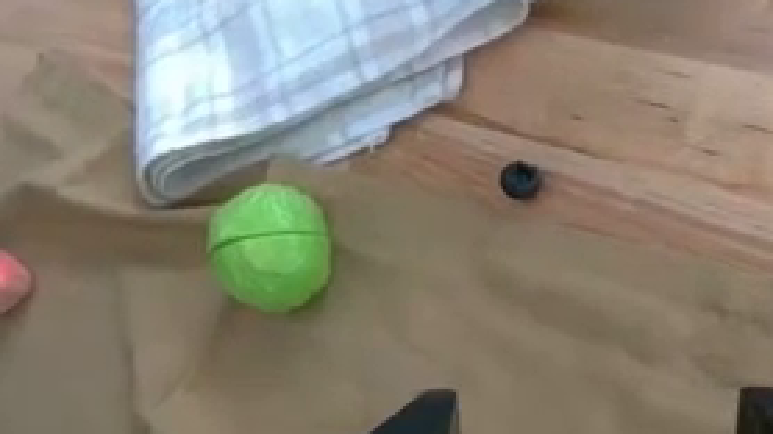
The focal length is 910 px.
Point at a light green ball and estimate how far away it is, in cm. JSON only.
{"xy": [268, 226], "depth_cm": 35.5}
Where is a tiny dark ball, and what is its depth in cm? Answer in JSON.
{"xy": [521, 176], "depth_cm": 35.3}
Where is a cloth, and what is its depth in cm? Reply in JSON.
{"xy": [304, 43], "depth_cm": 39.3}
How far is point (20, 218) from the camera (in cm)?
45.9
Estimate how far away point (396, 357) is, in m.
0.358
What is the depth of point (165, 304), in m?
0.413
